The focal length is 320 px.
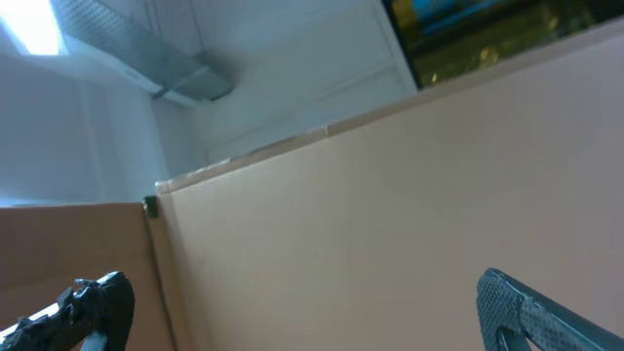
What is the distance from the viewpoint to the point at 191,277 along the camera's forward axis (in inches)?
34.34

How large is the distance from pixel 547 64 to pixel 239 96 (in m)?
2.492

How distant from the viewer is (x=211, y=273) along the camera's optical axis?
2.817ft

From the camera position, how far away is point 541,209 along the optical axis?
0.669 metres

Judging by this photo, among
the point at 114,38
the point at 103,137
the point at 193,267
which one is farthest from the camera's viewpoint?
the point at 103,137

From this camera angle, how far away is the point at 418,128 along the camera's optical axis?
751mm

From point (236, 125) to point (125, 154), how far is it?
93.9cm

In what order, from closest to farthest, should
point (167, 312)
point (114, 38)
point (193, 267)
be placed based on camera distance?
point (167, 312) → point (193, 267) → point (114, 38)

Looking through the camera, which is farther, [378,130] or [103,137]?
[103,137]

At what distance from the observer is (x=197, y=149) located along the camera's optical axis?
9.578 ft

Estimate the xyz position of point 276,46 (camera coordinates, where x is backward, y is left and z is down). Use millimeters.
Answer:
(-2745, 318, -1132)

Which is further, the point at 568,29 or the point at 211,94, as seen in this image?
the point at 211,94

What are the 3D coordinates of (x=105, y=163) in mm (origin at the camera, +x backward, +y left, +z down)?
(-2512, 1658, -105)

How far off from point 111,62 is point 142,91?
35.7cm

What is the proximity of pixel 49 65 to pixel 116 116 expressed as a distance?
55.4 centimetres

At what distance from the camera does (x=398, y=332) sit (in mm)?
728

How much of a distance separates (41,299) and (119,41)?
208.3 cm

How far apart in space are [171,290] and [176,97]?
2400 millimetres

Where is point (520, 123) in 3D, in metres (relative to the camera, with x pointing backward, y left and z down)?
(-0.693, -0.458, -0.117)

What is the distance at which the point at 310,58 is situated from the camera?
104.63 inches

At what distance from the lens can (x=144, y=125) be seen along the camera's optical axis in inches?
100.46

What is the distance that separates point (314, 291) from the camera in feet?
2.572

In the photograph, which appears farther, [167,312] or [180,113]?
[180,113]
